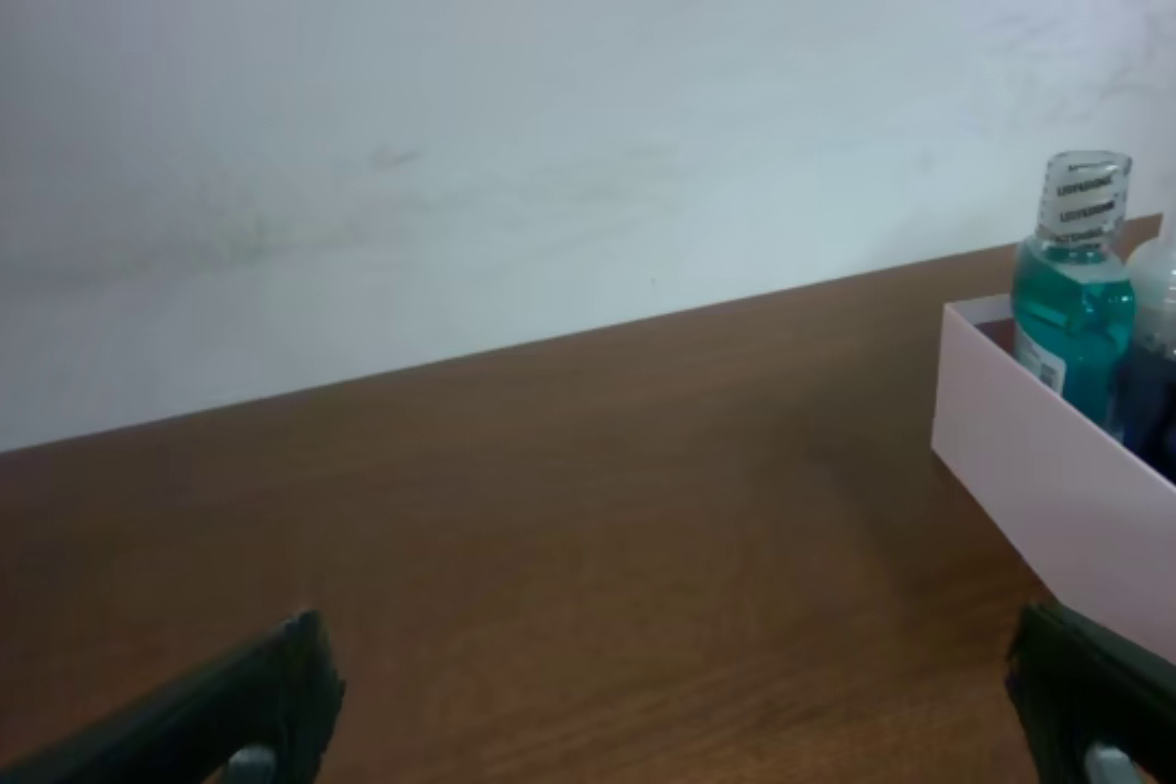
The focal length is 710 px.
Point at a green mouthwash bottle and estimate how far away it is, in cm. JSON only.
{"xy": [1074, 295], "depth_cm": 29.2}
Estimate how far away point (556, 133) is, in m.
0.559
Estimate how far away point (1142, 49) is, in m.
0.662
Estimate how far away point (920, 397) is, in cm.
47.1
